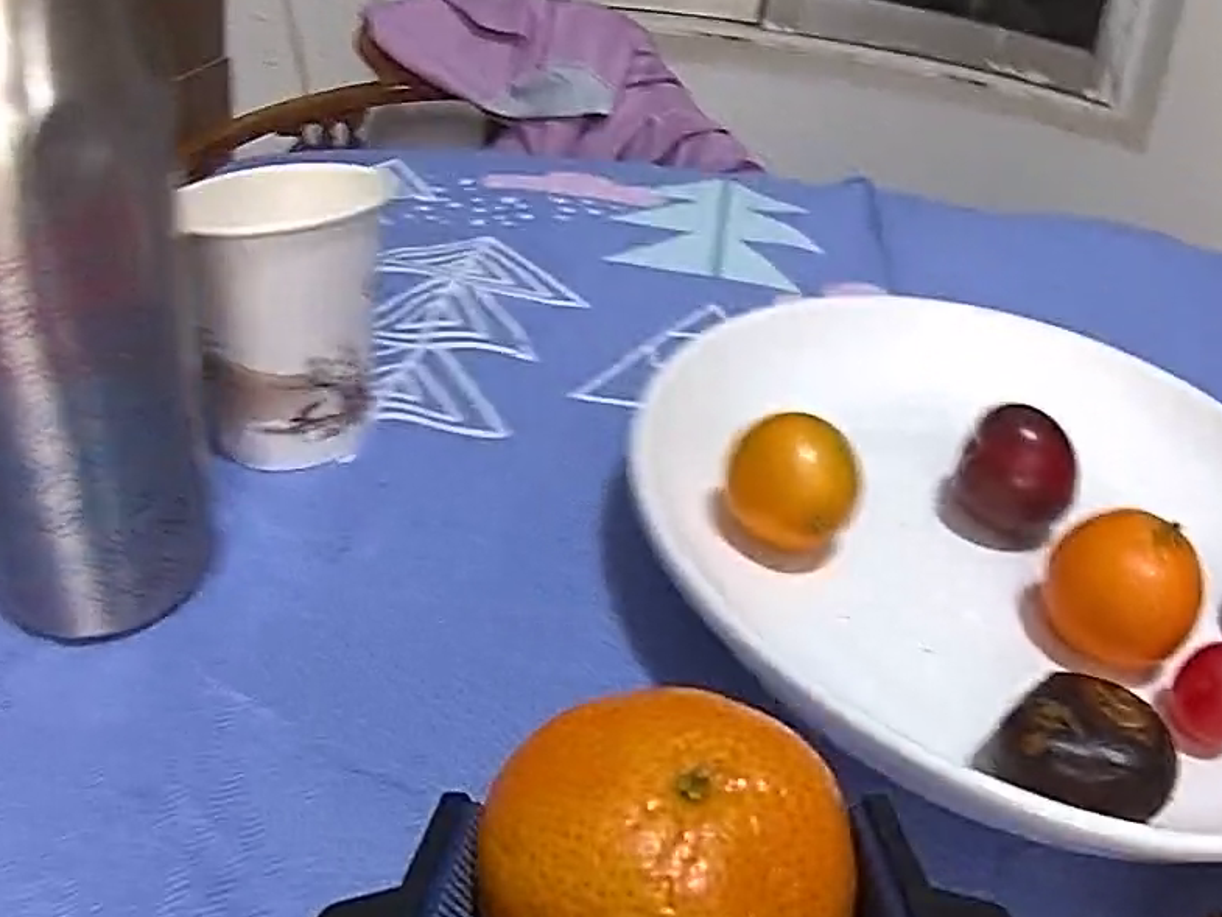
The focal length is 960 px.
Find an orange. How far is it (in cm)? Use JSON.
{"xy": [662, 839], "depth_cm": 9.7}
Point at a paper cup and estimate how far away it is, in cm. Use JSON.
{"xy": [282, 243], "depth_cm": 23.5}
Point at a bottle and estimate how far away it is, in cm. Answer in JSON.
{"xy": [39, 109], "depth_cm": 14.4}
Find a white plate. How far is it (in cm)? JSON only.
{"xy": [895, 643], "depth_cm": 24.7}
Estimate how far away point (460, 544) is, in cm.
26.8
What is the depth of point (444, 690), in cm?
22.7
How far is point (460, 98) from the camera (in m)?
0.986
